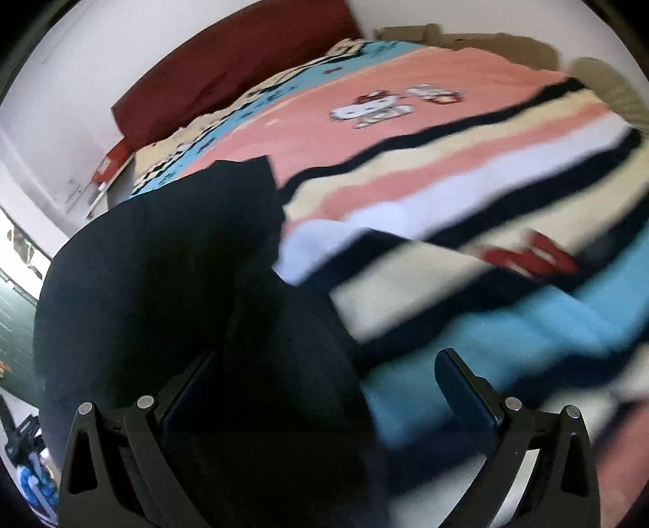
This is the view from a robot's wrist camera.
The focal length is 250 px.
If you measured from the camera, would the point at (x=530, y=273) or the point at (x=364, y=225) be closer?
1) the point at (x=530, y=273) 2) the point at (x=364, y=225)
1)
distance camera the point at (x=256, y=121)
1) 0.641 m 2) 0.307 m 3) 1.336 m
1)
whether the point at (x=192, y=137) is farther from the viewer than the point at (x=297, y=167)
1) No 2) Yes
2)
Is the camera more than 0.2 m away from the point at (x=525, y=364)?
1) Yes 2) No
2)
distance from camera to the point at (x=497, y=273)?
1) 0.075 m 2) 0.141 m
2)
need distance the point at (x=530, y=273) to the point at (x=364, y=225)
1) 0.099 m 2) 0.155 m
2)
